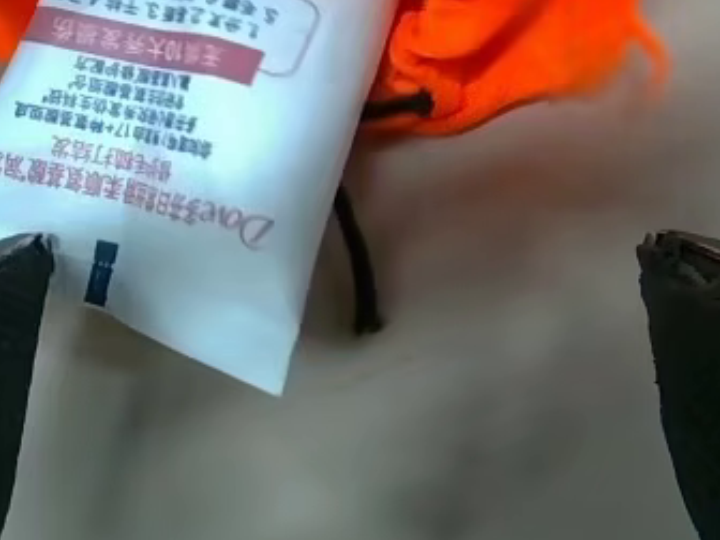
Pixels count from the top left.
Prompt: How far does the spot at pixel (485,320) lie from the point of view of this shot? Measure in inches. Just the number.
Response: 4.7

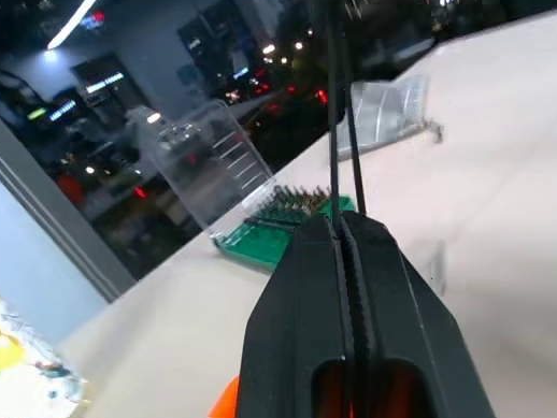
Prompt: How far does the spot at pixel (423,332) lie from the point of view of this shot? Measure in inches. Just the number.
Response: 2.4

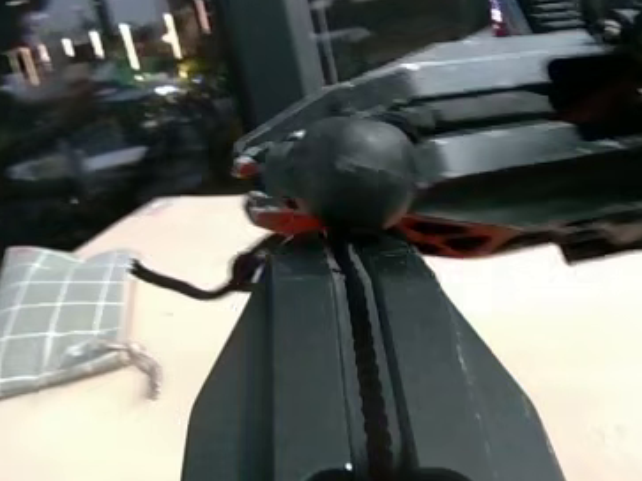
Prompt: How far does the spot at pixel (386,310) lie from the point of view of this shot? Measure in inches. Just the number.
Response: 3.0

